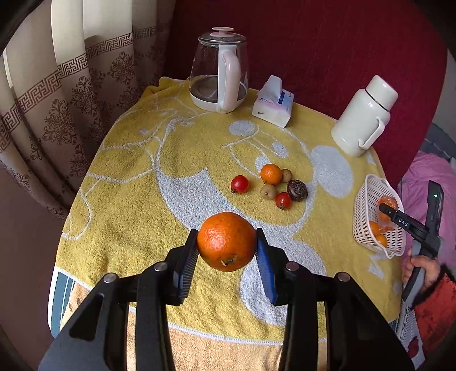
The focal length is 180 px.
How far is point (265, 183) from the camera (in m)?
0.308
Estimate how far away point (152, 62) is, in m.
0.620
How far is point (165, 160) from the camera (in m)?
0.307
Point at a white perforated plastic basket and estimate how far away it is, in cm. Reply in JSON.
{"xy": [374, 187], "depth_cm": 29.6}
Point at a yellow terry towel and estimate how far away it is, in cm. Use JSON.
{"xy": [162, 171], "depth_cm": 29.7}
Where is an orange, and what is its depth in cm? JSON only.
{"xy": [227, 239], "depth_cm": 9.6}
